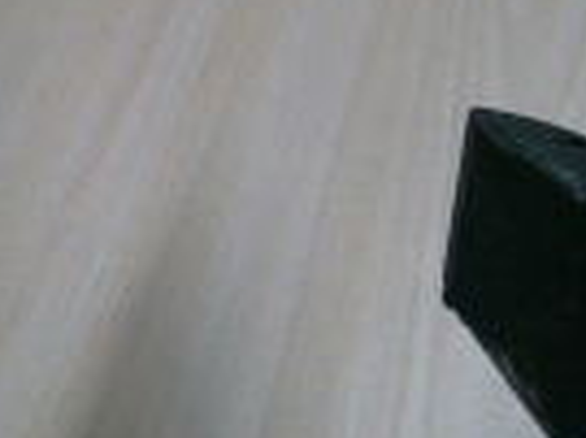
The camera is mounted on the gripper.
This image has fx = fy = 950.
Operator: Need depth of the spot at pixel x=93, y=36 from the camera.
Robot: 194 mm
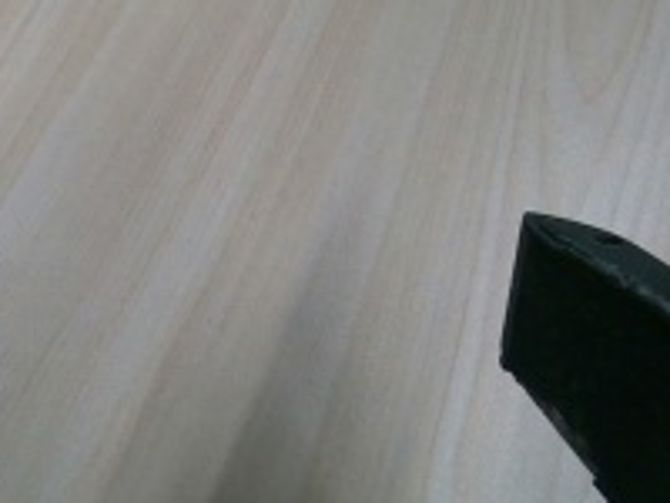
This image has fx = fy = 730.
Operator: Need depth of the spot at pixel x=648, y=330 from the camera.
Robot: 82 mm
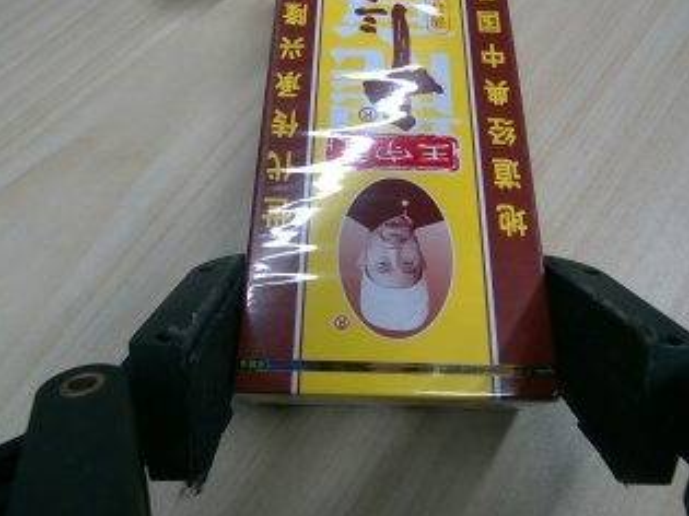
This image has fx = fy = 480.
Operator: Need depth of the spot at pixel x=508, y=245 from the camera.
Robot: 86 mm
